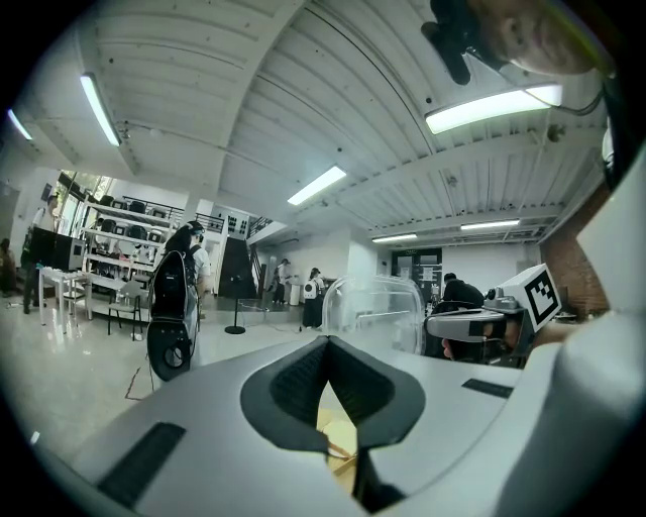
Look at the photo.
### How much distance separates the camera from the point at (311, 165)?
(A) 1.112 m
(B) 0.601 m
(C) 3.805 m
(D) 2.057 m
D

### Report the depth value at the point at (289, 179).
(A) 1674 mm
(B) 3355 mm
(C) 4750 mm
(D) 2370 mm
D

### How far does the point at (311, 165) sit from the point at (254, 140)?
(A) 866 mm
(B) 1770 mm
A

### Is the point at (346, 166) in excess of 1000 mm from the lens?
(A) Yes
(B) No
A

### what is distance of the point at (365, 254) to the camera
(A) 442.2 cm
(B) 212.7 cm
A

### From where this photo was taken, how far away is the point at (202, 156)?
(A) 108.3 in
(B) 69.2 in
B

